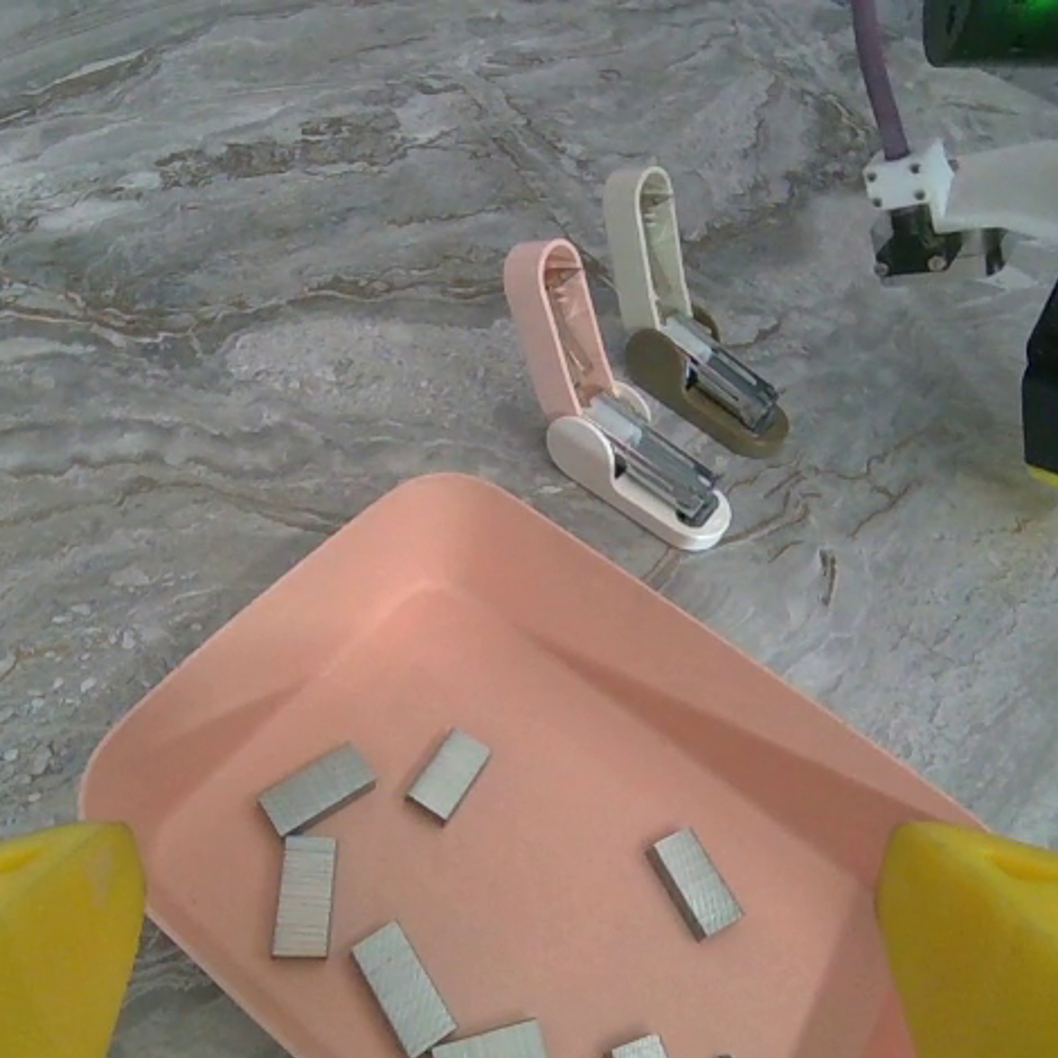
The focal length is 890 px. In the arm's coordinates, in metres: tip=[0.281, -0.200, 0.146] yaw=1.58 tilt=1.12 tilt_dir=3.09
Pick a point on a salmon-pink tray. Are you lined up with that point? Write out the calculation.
Salmon-pink tray: at (449, 613)
Going straight down, the gripper lands at: (431, 1056)
Offset right in the image ≈ -0.001 m
Offset up in the image ≈ 0.116 m
Image right, in the arm's axes = (cos(yaw), sin(yaw)) = (cos(1.58), sin(1.58)) = (-0.009, 1.000)
Image up, in the arm's axes = (-sin(yaw), cos(yaw)) = (-1.000, -0.009)
Move = offset right × image right + offset up × image up = -0.001 × (-0.009, 1.000) + 0.116 × (-1.000, -0.009) = (-0.116, -0.002) m
New position = tip + move = (0.281, -0.200) + (-0.116, -0.002) = (0.165, -0.202) m
Length of the move = √((-0.116)² + (-0.002)²) = 0.116 m
Lined up (within 0.02 m)? 0.116 ≥ 0.02, so no
